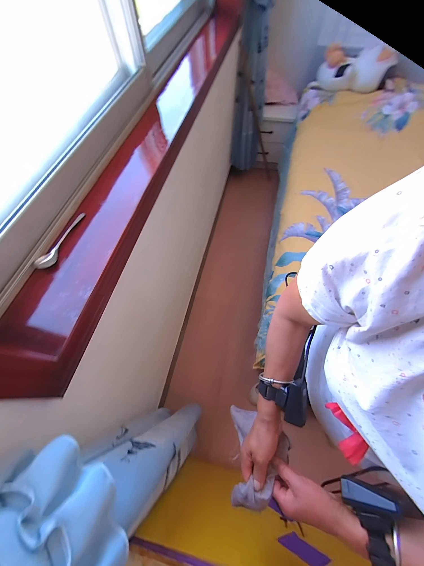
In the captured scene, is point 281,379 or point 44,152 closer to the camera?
point 281,379

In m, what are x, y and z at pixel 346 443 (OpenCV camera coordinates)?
(0.204, 0.243, 0.322)

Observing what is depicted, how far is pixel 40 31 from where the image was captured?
64.5 cm

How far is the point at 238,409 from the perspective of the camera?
1.726 feet

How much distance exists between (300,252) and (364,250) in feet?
2.696

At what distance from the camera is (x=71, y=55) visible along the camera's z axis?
665 mm

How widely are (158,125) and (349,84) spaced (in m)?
1.115

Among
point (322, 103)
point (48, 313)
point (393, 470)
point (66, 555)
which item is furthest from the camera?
point (322, 103)

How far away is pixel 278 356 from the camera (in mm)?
393

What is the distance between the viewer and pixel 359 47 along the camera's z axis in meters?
1.000

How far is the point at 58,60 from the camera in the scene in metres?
0.679

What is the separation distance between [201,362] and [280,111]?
1.823 meters

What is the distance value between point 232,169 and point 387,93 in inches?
43.06

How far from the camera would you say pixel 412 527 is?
11.17 inches

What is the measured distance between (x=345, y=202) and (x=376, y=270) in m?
1.061

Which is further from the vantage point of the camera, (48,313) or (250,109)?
(250,109)

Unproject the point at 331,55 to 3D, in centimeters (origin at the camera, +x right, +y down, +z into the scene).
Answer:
(59.0, -111.8, 104.8)

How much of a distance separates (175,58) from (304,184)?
3.265 feet

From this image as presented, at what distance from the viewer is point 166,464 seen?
503 mm

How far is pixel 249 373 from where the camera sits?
1444 millimetres

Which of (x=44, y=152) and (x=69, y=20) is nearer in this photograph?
(x=69, y=20)

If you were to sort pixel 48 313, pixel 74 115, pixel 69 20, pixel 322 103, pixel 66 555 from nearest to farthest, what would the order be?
pixel 66 555 < pixel 48 313 < pixel 69 20 < pixel 74 115 < pixel 322 103

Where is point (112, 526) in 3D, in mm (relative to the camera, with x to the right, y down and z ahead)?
(-121, 293, 257)
